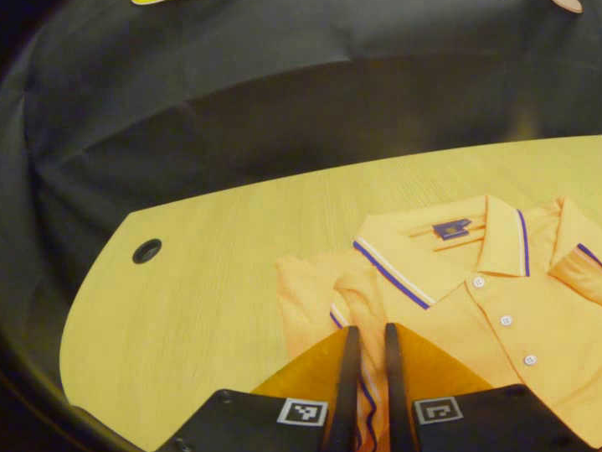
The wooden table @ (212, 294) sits 245 mm from the camera.
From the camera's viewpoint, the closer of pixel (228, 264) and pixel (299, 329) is pixel (299, 329).
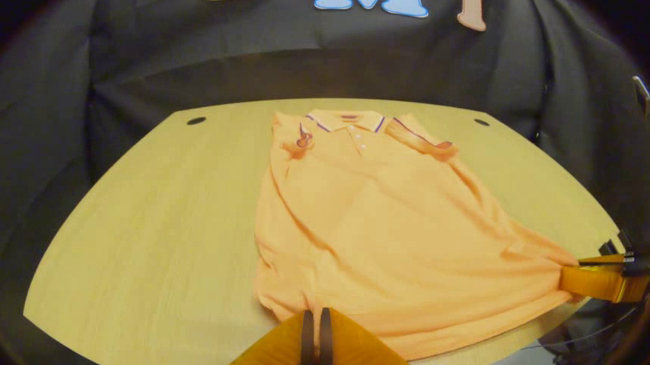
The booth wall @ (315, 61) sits 681 mm from the camera.
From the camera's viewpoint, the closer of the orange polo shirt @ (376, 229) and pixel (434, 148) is the orange polo shirt @ (376, 229).
